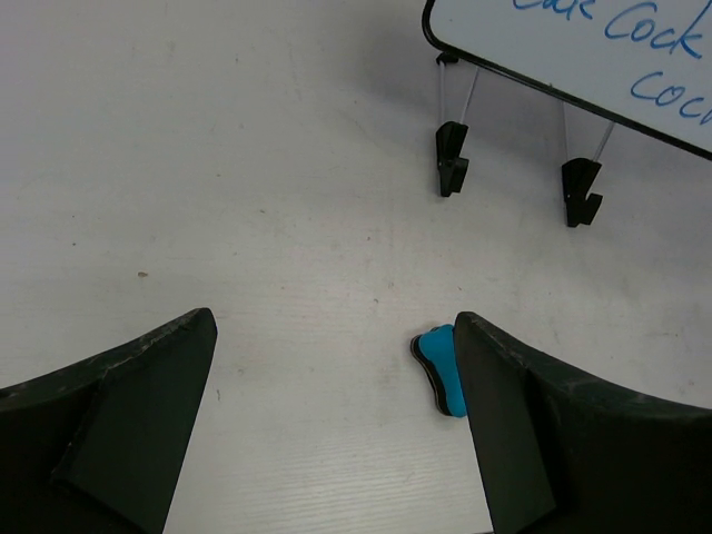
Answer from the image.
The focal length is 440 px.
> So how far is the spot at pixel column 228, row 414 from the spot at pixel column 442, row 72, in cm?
38.8 cm.
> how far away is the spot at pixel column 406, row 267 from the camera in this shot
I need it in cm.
39.0 cm.
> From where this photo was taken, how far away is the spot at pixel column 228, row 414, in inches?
12.8 in.
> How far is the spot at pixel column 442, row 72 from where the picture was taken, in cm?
45.3 cm.
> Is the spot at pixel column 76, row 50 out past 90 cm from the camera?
No.
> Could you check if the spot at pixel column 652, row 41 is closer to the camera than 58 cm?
Yes.
